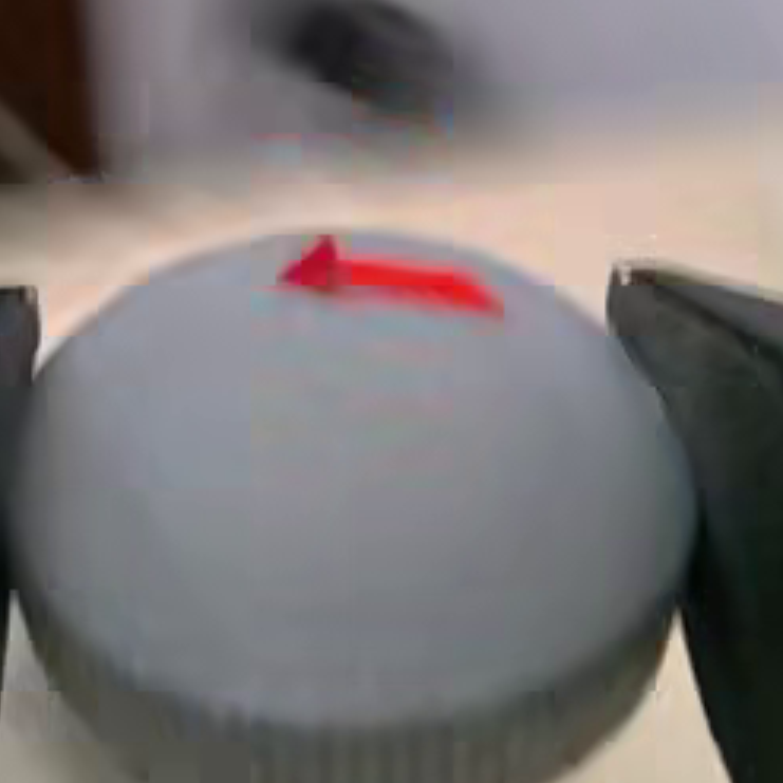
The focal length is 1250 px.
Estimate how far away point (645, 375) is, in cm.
9.2
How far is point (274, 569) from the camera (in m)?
0.08
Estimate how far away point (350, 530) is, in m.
0.08
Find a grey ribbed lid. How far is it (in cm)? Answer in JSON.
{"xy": [353, 543], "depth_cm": 7.7}
